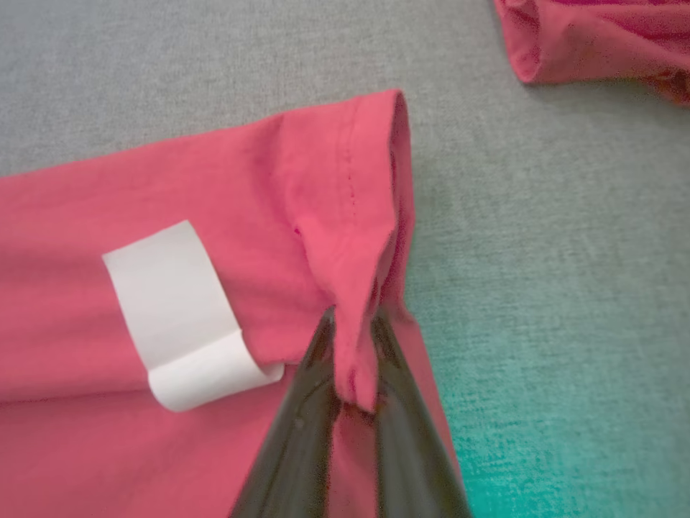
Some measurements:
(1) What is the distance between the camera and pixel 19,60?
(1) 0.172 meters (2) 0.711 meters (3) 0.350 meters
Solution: 1
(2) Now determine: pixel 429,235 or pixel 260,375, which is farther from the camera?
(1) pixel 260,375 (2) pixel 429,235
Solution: 2
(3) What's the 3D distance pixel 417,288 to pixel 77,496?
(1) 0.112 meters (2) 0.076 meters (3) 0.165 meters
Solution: 1
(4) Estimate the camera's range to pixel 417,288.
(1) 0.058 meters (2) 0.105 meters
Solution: 2
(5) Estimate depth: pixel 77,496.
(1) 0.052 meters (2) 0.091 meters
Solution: 2
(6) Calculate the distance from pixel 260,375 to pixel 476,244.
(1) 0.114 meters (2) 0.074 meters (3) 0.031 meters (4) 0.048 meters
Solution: 2
